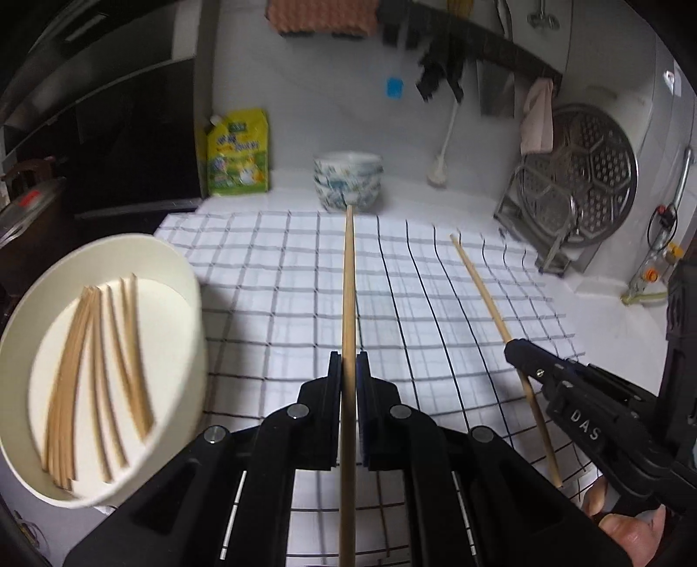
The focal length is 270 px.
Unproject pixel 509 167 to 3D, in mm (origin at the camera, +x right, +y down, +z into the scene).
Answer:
(378, -294, 495)

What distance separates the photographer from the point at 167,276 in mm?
240

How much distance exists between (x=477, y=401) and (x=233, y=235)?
0.38 m

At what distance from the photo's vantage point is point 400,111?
0.42m

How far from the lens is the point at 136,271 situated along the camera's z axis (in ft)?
0.80

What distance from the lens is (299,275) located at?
32.7 centimetres

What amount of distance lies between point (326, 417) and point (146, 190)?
0.57 m

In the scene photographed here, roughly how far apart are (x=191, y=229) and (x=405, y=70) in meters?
0.47

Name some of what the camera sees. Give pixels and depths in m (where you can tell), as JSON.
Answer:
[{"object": "white tub", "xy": [191, 305]}, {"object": "yellow pouch", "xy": [237, 152], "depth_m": 0.434}, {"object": "stacked bowls", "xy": [347, 180], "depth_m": 0.383}]

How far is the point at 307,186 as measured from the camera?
0.51m

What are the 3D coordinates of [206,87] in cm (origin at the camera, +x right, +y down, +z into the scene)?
(-26.1, -37.7, 33.0)

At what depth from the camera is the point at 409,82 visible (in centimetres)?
37.7

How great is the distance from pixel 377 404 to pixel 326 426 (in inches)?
0.75

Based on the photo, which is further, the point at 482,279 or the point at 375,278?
the point at 482,279

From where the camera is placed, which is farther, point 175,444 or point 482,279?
point 482,279

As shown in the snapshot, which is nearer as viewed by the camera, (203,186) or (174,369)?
(174,369)

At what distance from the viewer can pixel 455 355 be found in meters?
0.27

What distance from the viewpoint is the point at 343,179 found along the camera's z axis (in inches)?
15.06
